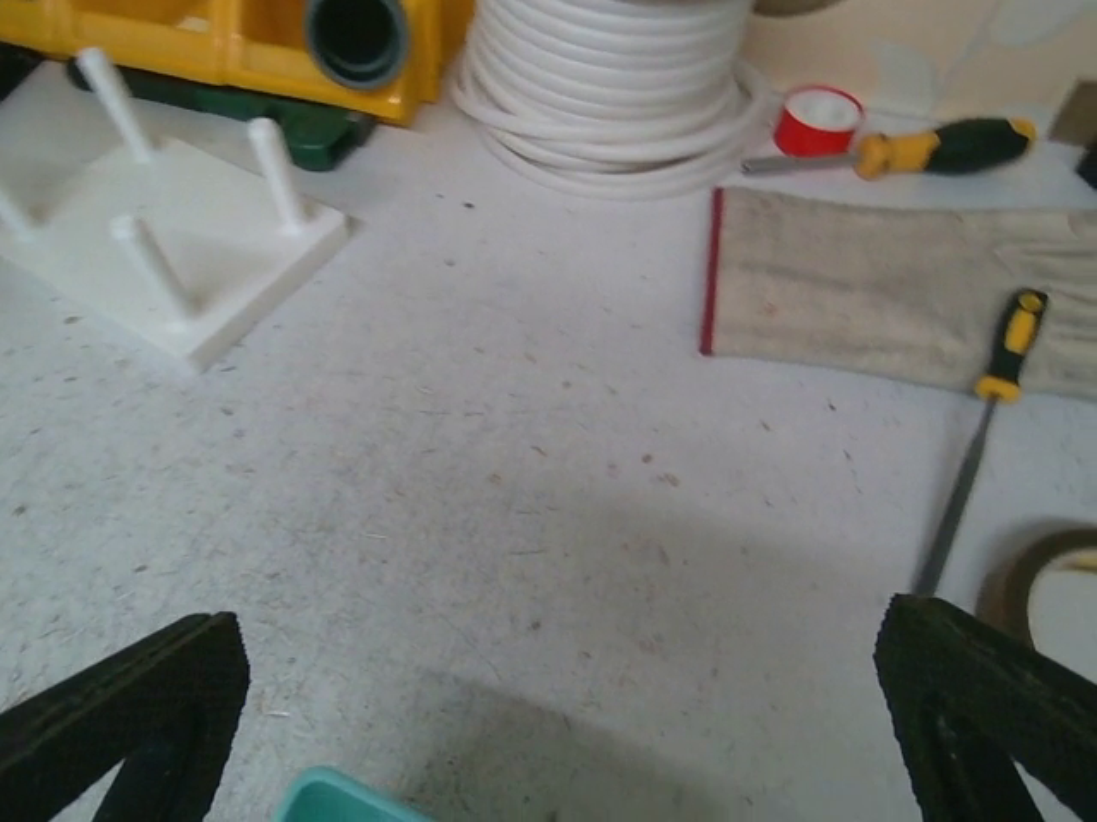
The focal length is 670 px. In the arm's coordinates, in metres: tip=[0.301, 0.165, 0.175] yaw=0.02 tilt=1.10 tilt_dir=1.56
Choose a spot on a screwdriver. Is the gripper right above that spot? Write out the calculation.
Screwdriver: pixel (935, 148)
Spot straight below the gripper: (530, 783)
Offset right in the picture: about 0.236 m
Offset up in the picture: about 0.333 m
Picture right, in the arm's axes = (cos(yaw), sin(yaw)) = (cos(0.02), sin(0.02)) = (1.000, 0.020)
Picture up, in the arm's axes = (-sin(yaw), cos(yaw)) = (-0.020, 1.000)
Move = offset right * picture right + offset up * picture up = 0.236 * (1.000, 0.020) + 0.333 * (-0.020, 1.000) = (0.229, 0.338) m
New position = tip + move = (0.301, 0.165) + (0.229, 0.338) = (0.530, 0.503) m
Distance to move = sqrt(0.229^2 + 0.338^2) = 0.408 m
Lined up (within 0.02 m)? 0.408 >= 0.02, so no
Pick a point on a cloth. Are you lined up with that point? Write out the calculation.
Cloth: pixel (892, 291)
Spot straight below the gripper: (530, 783)
Offset right in the picture: about 0.176 m
Offset up in the picture: about 0.215 m
Picture right, in the arm's axes = (cos(yaw), sin(yaw)) = (cos(0.02), sin(0.02)) = (1.000, 0.020)
Picture up, in the arm's axes = (-sin(yaw), cos(yaw)) = (-0.020, 1.000)
Move = offset right * picture right + offset up * picture up = 0.176 * (1.000, 0.020) + 0.215 * (-0.020, 1.000) = (0.172, 0.219) m
New position = tip + move = (0.301, 0.165) + (0.172, 0.219) = (0.473, 0.384) m
Distance to move = sqrt(0.172^2 + 0.219^2) = 0.278 m
Lined up (within 0.02 m)? 0.278 >= 0.02, so no
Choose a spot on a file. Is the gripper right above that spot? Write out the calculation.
File: pixel (964, 487)
Spot straight below the gripper: (530, 783)
Offset right in the picture: about 0.181 m
Offset up in the picture: about 0.109 m
Picture right, in the arm's axes = (cos(yaw), sin(yaw)) = (cos(0.02), sin(0.02)) = (1.000, 0.020)
Picture up, in the arm's axes = (-sin(yaw), cos(yaw)) = (-0.020, 1.000)
Move = offset right * picture right + offset up * picture up = 0.181 * (1.000, 0.020) + 0.109 * (-0.020, 1.000) = (0.179, 0.113) m
New position = tip + move = (0.301, 0.165) + (0.179, 0.113) = (0.480, 0.278) m
Distance to move = sqrt(0.179^2 + 0.113^2) = 0.212 m
Lined up (within 0.02 m)? 0.212 >= 0.02, so no
